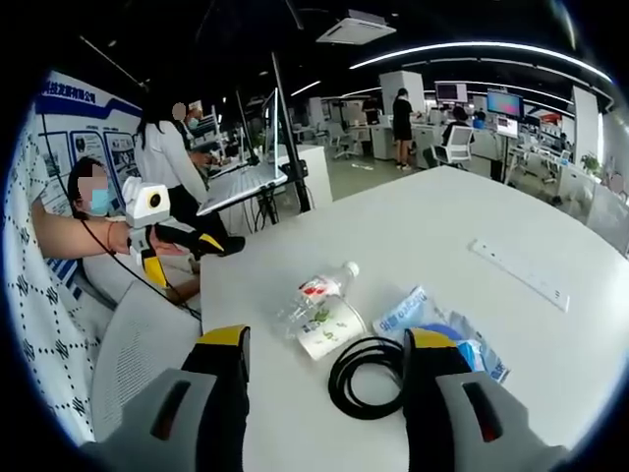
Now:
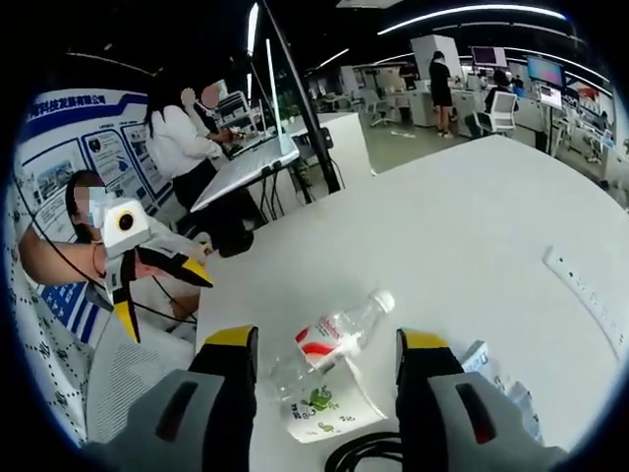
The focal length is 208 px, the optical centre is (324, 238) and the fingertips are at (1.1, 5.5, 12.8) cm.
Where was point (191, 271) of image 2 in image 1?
[208, 242]
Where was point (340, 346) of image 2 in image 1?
[328, 290]
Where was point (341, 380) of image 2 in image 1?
[333, 301]
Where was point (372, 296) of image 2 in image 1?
[344, 265]
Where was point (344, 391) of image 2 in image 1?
[337, 307]
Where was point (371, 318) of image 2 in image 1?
[344, 277]
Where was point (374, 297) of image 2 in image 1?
[346, 265]
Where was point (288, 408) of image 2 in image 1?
[299, 328]
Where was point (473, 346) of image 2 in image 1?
[413, 289]
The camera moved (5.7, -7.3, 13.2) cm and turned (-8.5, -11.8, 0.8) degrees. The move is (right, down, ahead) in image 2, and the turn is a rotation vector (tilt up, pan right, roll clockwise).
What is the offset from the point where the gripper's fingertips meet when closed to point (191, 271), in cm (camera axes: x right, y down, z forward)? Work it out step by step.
Match in image 1: (208, 242)
Lens distortion: too large to triangulate
Depth by eye ≈ 21.1 cm
Right of the camera ≈ -16.1 cm
Down from the camera ≈ 4.0 cm
From the fingertips = (right, down, depth) − fingertips = (-16.1, 4.0, 21.1) − (1.1, 5.5, 12.8) = (-17.2, -1.5, 8.3) cm
Between the fingers? no
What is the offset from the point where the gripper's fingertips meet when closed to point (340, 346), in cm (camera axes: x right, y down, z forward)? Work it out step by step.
Match in image 1: (328, 290)
Lens distortion: too large to triangulate
Depth by eye ≈ 18.0 cm
Right of the camera ≈ 1.5 cm
Down from the camera ≈ 10.3 cm
From the fingertips = (right, down, depth) − fingertips = (1.5, 10.3, 18.0) − (1.1, 5.5, 12.8) = (0.4, 4.8, 5.2) cm
Between the fingers? no
